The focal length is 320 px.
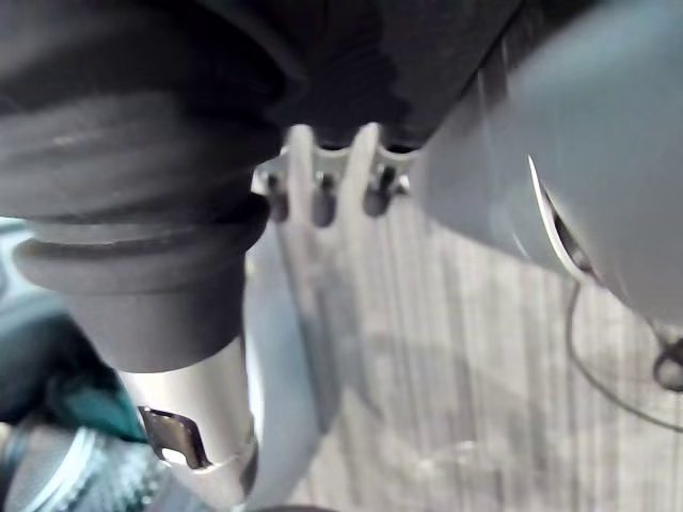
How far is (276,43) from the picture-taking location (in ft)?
0.171

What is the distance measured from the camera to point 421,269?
590mm

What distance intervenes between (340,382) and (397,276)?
0.894 ft

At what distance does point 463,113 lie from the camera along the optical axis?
14.2 cm

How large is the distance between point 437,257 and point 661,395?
0.395 metres

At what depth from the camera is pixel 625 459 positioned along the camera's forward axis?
0.520 m

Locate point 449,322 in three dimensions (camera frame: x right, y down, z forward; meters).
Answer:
(0.215, 0.098, 0.590)

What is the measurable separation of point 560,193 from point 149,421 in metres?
0.140

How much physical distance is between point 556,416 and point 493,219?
575mm

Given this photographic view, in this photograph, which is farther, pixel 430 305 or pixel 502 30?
pixel 430 305

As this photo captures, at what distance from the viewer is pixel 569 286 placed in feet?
1.653

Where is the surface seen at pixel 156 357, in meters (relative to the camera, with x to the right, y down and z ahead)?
(-0.034, 0.017, 0.062)

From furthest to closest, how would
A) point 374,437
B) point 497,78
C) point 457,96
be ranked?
1. point 374,437
2. point 497,78
3. point 457,96

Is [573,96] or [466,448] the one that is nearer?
[573,96]

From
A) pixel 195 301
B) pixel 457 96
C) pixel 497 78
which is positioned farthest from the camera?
pixel 497 78

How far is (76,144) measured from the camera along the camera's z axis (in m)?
0.040

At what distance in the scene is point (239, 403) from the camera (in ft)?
0.261

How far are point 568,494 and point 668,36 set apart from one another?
0.759m

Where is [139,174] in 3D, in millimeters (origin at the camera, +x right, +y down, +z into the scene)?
(-26, -13, 43)

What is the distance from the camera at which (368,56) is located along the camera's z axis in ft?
0.225

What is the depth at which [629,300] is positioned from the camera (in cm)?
11.1

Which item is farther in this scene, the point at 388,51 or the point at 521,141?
the point at 521,141

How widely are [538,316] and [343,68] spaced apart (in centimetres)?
58.3
